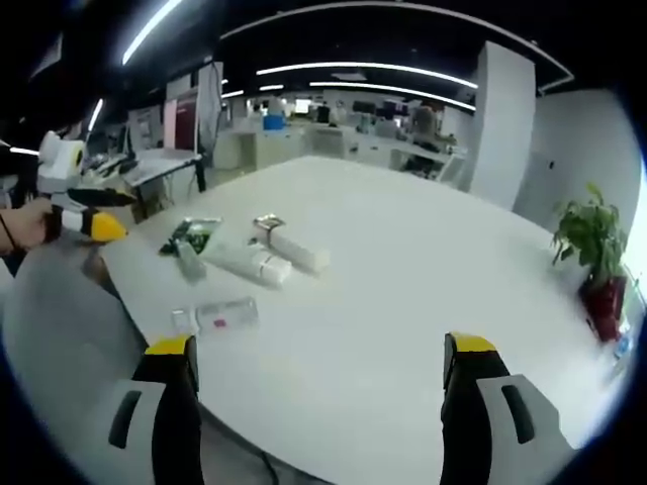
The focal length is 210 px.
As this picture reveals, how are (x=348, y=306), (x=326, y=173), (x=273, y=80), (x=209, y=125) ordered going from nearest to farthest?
(x=348, y=306), (x=209, y=125), (x=326, y=173), (x=273, y=80)

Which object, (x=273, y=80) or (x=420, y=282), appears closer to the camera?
(x=420, y=282)

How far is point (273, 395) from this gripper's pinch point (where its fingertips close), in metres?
0.143

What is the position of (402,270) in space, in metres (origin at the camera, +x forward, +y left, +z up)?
(0.386, -0.159, -0.050)

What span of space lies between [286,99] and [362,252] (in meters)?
5.185

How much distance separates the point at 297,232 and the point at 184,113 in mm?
617

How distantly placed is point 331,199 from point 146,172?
0.638 meters

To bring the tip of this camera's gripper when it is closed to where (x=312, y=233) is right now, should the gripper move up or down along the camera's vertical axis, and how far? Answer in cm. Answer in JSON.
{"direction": "up", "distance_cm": 7.7}

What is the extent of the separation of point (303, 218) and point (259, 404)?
42.8 centimetres

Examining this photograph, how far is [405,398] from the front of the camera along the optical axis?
0.612 ft

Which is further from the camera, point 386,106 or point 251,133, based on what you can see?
point 386,106

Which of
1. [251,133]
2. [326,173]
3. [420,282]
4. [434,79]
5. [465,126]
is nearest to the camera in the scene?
[420,282]

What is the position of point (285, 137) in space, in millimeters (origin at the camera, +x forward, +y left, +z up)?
(2560, 449, 1399)

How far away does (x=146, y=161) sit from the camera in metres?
0.635

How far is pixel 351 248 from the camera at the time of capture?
438 millimetres

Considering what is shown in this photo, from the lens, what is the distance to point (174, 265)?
35.2cm

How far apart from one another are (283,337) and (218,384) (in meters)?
0.106

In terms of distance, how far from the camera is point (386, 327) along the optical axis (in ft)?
0.907

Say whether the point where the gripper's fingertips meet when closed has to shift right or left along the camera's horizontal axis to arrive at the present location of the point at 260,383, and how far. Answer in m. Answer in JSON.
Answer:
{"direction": "left", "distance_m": 0.079}

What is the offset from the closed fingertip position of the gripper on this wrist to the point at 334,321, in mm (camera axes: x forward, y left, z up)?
(157, -9, -54)

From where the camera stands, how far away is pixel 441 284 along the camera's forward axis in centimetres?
35.3

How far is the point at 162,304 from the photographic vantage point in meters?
0.270

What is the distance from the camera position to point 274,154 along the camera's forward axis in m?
2.752

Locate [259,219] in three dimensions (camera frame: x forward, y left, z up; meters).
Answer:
(0.506, 0.147, 0.059)

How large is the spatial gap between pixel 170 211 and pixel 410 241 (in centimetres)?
69.3

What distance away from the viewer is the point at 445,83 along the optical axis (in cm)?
315.9
